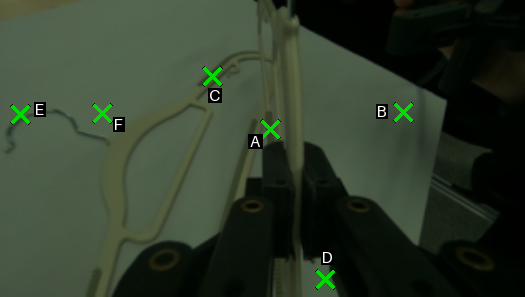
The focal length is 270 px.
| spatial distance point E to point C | 18.6 centimetres |
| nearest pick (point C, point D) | Point D |
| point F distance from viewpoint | 25.7 centimetres |
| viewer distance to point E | 23.7 centimetres |
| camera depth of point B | 37.2 centimetres |
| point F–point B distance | 36.9 centimetres |
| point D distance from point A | 15.4 centimetres |
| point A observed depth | 29.3 centimetres |
